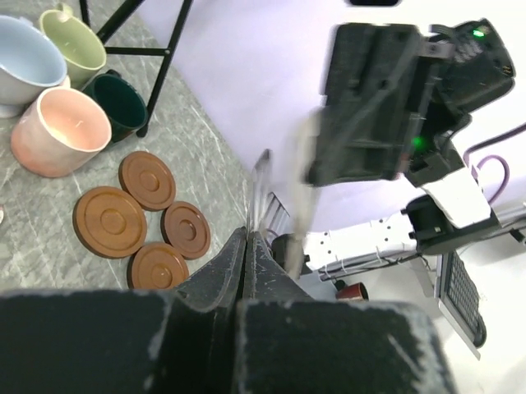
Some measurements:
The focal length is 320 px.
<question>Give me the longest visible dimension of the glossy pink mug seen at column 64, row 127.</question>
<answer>Approximately 0.117 meters</answer>
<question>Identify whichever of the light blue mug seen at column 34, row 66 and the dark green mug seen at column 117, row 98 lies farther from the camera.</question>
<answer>The dark green mug</answer>
